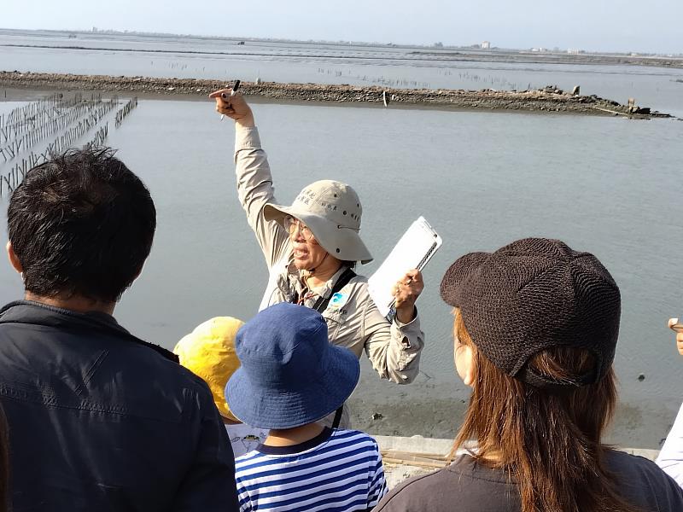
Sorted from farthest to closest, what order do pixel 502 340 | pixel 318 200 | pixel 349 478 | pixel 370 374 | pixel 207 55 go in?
pixel 207 55 > pixel 370 374 > pixel 318 200 > pixel 349 478 > pixel 502 340

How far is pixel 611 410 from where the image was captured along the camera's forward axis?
1.34 meters

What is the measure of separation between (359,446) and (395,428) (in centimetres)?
259

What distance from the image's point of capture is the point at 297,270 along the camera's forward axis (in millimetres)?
2598

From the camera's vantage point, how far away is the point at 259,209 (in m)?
2.85

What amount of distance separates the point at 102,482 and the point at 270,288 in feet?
4.66

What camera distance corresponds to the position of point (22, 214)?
1.37 meters

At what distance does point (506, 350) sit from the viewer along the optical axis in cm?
122

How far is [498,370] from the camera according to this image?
1.25 meters

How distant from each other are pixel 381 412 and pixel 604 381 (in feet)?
10.4

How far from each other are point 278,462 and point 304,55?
73.7m

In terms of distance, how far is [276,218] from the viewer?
2795mm

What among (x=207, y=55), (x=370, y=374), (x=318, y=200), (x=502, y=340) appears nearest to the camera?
(x=502, y=340)

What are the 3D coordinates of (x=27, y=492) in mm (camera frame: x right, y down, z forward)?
(-562, 424, 1236)

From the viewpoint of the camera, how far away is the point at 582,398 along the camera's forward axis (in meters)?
1.25

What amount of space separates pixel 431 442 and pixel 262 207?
1.52 meters

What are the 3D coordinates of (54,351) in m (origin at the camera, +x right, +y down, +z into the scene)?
(-0.53, 0.17, 1.26)

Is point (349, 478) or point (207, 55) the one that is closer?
point (349, 478)

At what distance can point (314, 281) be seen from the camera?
2.54 metres

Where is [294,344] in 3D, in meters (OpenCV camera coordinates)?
(-0.11, 0.21, 1.63)

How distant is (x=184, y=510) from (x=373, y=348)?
3.72ft

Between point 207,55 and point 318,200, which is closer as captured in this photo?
point 318,200

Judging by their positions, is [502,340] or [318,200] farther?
[318,200]
